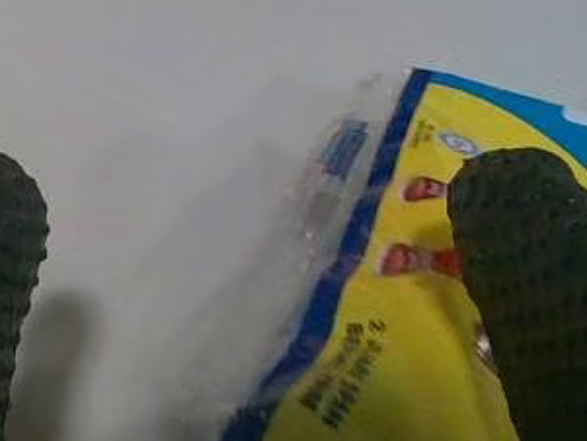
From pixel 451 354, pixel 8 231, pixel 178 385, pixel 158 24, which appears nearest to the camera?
pixel 8 231

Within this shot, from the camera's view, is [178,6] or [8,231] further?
[178,6]

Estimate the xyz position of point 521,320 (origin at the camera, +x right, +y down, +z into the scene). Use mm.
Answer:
(24, 11, 91)

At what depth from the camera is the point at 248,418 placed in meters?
0.119

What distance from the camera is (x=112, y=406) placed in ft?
0.492

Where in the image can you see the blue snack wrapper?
[474, 354]

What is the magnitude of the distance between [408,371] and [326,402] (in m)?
0.013

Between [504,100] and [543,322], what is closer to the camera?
[543,322]

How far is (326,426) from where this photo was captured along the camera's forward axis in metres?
0.118

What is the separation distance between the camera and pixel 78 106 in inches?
8.34

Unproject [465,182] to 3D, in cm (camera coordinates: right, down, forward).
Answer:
(2.1, -0.5, 10.4)

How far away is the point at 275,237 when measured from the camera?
18.8 cm

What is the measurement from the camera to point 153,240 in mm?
181

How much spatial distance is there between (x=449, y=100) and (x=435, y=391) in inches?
2.61

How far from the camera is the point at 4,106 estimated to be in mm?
207

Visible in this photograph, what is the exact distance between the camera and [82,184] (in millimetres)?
190

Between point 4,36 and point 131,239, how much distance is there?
95mm

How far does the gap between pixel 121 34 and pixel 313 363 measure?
0.500 ft
